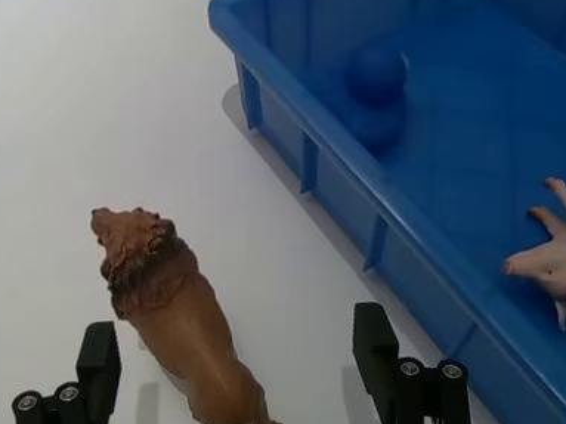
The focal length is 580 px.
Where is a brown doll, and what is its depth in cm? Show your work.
Location: (181, 324)
Edge pixels: (147, 347), (222, 309)
Size in the image = sqrt((222 - 147)^2 + (347 - 309)^2) = 84 px
Real size ≈ 2.7 cm
Distance = focal length * real size / size in the image = 580 * 2.7 / 84 = 18.6 cm
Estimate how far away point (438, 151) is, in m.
0.268
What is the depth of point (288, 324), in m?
0.237
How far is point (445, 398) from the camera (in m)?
0.148
